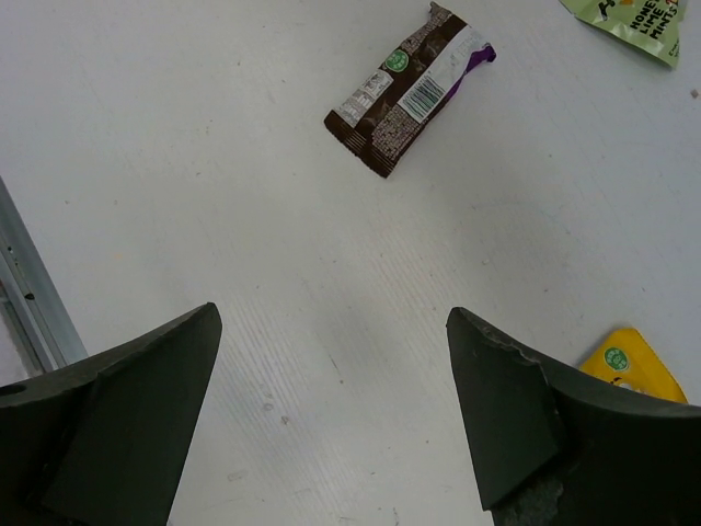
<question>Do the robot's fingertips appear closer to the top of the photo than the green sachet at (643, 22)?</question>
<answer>No.</answer>
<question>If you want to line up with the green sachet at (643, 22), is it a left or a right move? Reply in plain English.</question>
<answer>Compared with the jaws, the green sachet at (643, 22) is off to the right.</answer>
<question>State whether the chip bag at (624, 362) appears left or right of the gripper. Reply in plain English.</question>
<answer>In this image, the chip bag at (624, 362) sits on the gripper's right.</answer>
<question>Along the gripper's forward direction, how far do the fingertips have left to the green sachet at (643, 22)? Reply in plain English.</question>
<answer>Projected onto the approach axis, the distance from the fingertips to the green sachet at (643, 22) comes to 23.9 cm.</answer>
